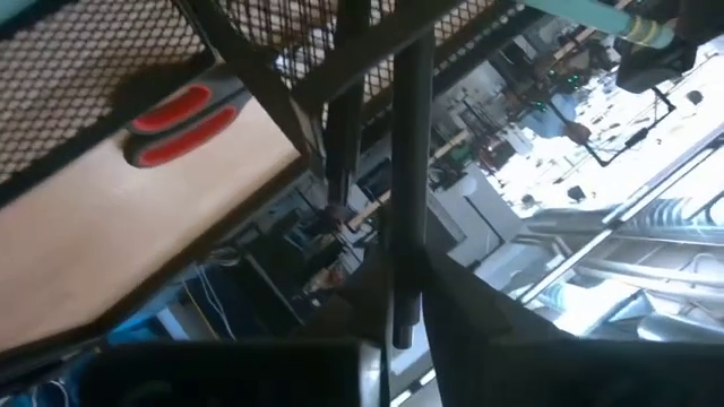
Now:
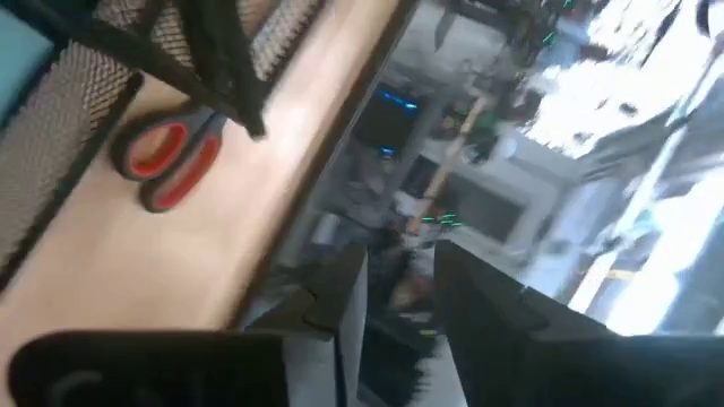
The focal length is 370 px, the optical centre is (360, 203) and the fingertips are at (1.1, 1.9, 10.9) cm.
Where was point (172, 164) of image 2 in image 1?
[178, 125]
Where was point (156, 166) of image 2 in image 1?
[158, 123]
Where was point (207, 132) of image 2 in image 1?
[229, 103]
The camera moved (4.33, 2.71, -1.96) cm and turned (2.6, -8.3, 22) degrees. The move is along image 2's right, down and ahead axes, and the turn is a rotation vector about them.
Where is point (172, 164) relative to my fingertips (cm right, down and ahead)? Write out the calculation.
In image 1: (178, 125)
Lens distortion: small
Without the rotation = (178, 125) rotated by (-2.6, 8.3, -22) degrees = (229, 205)
Disparity in x = 229 - 172 = 57 px
Pixels from centre = 229 - 360 = -131 px
Depth = (focal length * move right - pixels from centre * move ahead) / disparity = (370 * 4.33 - (-131) * (-1.96)) / 57 = (1602.1 - 256.76) / 57 = 1345.34 / 57 = 23.6 cm
Right of the camera: about -12.2 cm
Down from the camera: about -2.5 cm
From the fingertips = (right, down, depth) - fingertips = (-12.2, -2.5, 23.6) - (1.1, 1.9, 10.9) = (-13.3, -4.4, 12.7) cm
Would the fingertips close on that exact spot? no
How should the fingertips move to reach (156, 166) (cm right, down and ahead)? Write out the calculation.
In image 1: (158, 123)
Lens distortion: small
Without the rotation = (158, 123) rotated by (-2.6, 8.3, -22) degrees = (212, 211)
Disparity in x = 212 - 156 = 56 px
Pixels from centre = 212 - 360 = -148 px
Depth = (focal length * move right - pixels from centre * move ahead) / disparity = (370 * 4.33 - (-148) * (-1.96)) / 56 = (1602.1 - 290.08) / 56 = 1312.02 / 56 = 23.4 cm
Right of the camera = (x - centre x) * depth / focal length = (156 - 360) * 23.4 / 370 = -12.9 cm
Down from the camera = (y - centre y) * depth / focal length = (166 - 203) * 23.4 / 370 = -2.3 cm
From the fingertips = (right, down, depth) - fingertips = (-12.9, -2.3, 23.4) - (1.1, 1.9, 10.9) = (-14.0, -4.2, 12.5) cm
Would the fingertips close on that exact spot? no
